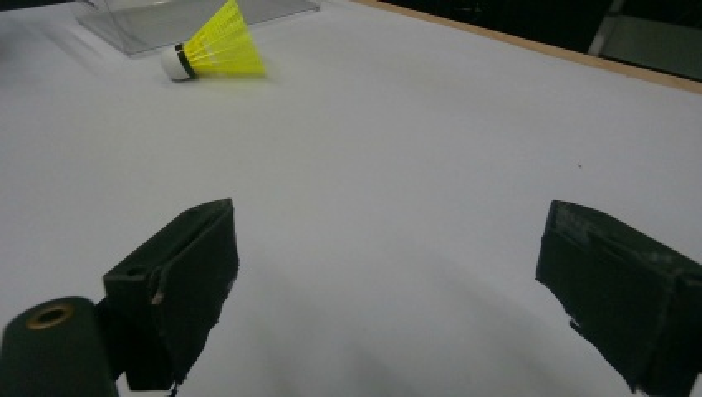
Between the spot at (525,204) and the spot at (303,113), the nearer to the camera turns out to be the spot at (525,204).
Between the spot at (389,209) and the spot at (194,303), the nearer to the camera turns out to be the spot at (194,303).
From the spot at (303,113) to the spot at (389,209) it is 11.8 cm.
